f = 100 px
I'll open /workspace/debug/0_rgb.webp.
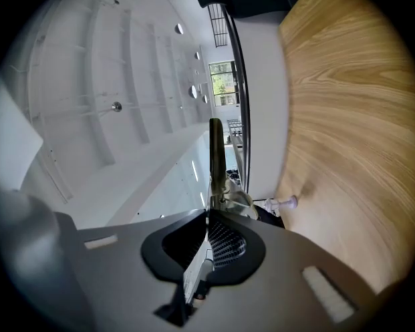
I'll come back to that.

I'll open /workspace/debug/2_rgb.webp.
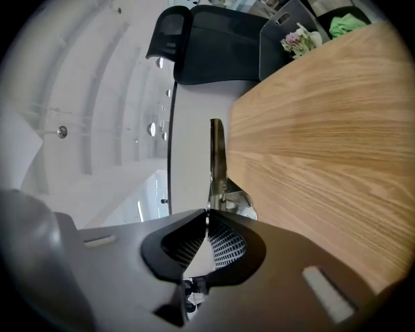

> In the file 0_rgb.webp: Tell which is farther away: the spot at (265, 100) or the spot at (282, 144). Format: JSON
{"answer": "spot at (282, 144)"}
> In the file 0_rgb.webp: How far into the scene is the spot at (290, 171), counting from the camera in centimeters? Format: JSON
{"answer_cm": 51.2}
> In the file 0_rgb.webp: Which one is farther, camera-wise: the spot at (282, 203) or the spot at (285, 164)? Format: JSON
{"answer": "spot at (285, 164)"}
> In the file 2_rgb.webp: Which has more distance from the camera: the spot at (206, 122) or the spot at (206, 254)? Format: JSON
{"answer": "spot at (206, 254)"}
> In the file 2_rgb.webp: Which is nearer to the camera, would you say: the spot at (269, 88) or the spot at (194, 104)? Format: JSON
{"answer": "spot at (269, 88)"}
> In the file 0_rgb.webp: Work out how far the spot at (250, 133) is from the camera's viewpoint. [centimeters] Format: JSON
{"answer_cm": 57.3}
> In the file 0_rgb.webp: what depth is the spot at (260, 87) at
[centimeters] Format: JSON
{"answer_cm": 43.0}
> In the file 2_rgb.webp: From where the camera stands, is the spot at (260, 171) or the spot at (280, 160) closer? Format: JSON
{"answer": "spot at (280, 160)"}
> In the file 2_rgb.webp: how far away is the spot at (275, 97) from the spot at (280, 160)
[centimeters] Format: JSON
{"answer_cm": 14.3}
